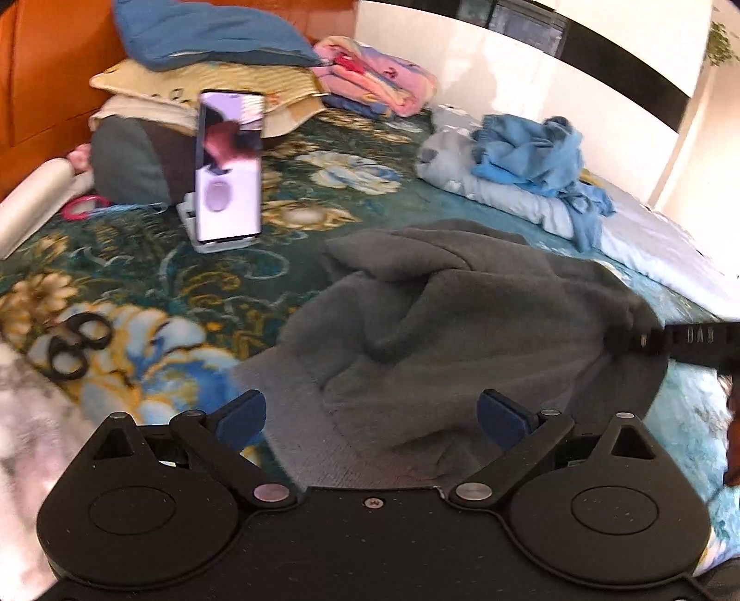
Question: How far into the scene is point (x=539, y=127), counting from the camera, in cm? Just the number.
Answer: 51.0

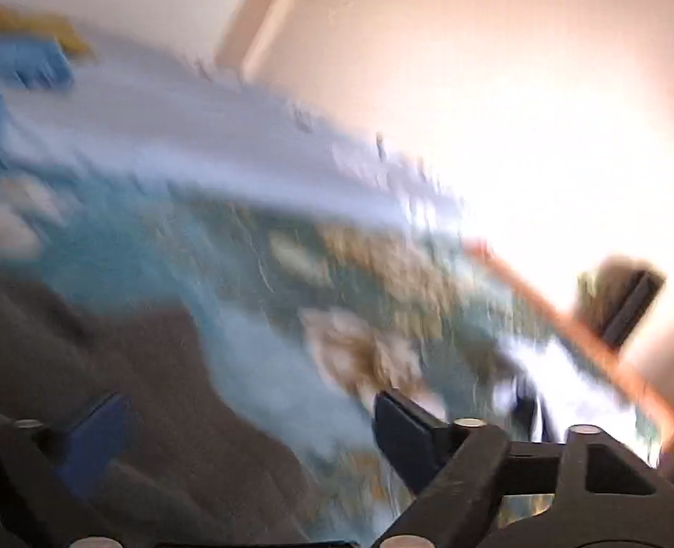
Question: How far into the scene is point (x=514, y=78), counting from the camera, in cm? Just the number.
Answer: 230.8

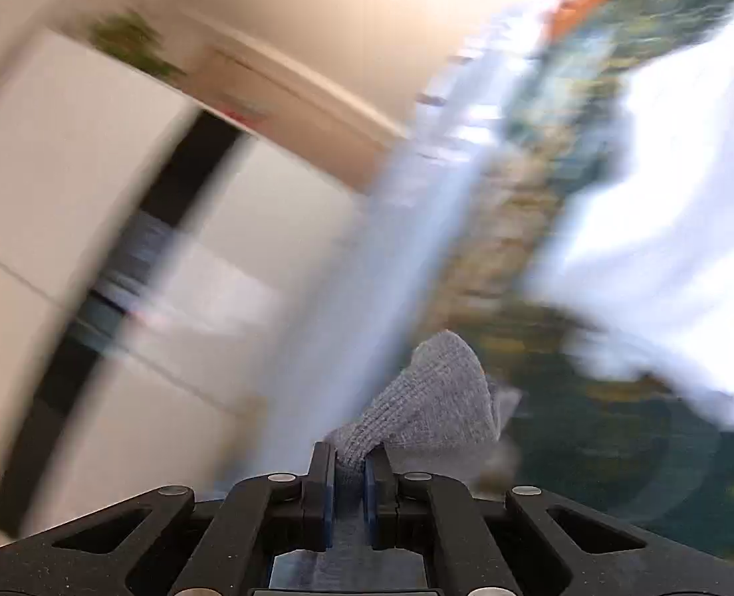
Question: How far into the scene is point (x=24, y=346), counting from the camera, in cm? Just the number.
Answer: 169.5

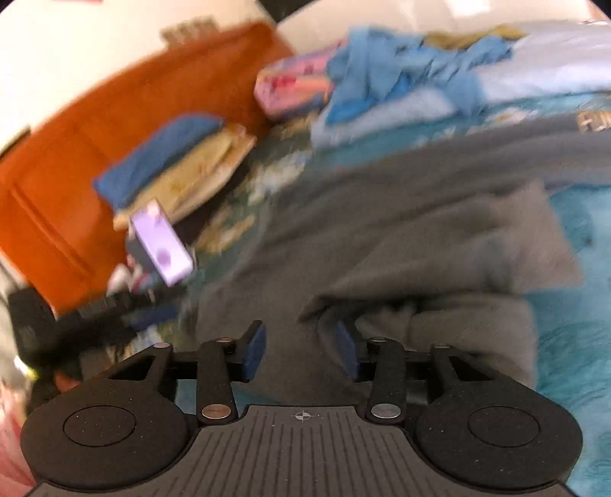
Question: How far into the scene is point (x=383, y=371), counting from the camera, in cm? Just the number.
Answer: 7.5

